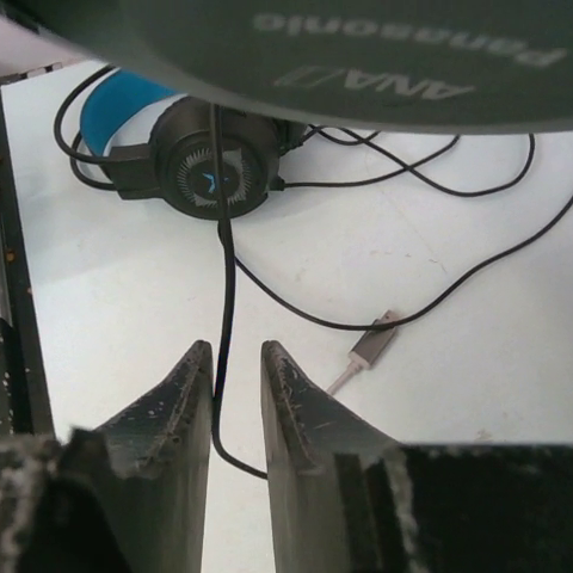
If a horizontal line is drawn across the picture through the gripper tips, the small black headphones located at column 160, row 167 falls above it.
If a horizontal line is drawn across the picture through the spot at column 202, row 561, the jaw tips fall above it.
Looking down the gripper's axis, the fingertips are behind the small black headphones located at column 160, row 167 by 22.6cm.
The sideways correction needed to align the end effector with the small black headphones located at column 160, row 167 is 5.5cm to the left.
